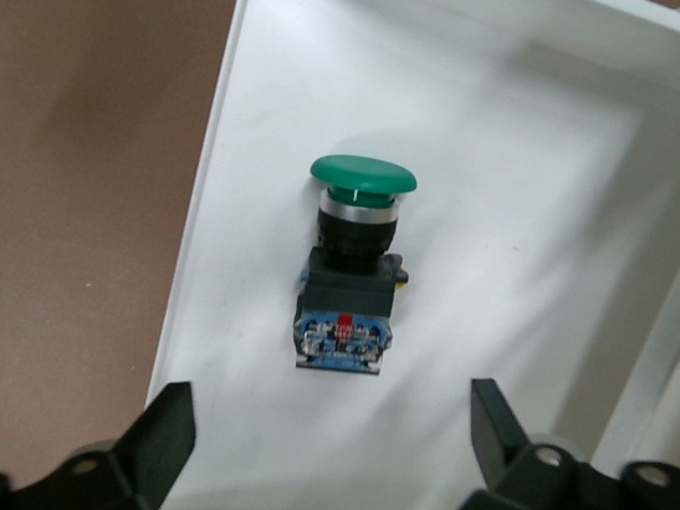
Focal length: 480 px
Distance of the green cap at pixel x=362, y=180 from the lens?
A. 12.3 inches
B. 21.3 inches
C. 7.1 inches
C.

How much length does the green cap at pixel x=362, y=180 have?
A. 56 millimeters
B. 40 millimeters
B.

